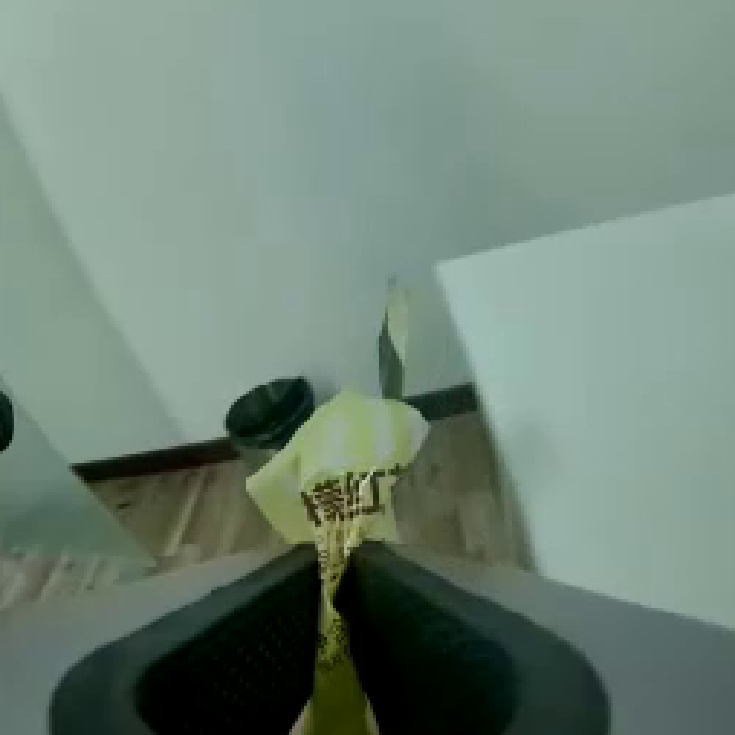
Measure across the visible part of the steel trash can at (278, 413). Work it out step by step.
True span ≈ 25.6 cm
Opposite edges: (225, 431), (313, 402)
Span in the image = √((313 - 225)² + (431 - 402)²) = 93 px
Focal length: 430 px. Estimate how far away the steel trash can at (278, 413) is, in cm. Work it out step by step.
Distance from the camera = focal length · true span / span in the image = 430 · 25.6 / 93 = 118.4 cm
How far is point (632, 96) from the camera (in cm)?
84.5
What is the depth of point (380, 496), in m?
0.110
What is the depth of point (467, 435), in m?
1.224
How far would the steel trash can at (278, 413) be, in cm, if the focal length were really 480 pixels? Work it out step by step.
Distance from the camera = focal length · true span / span in the image = 480 · 25.6 / 93 = 132.1 cm
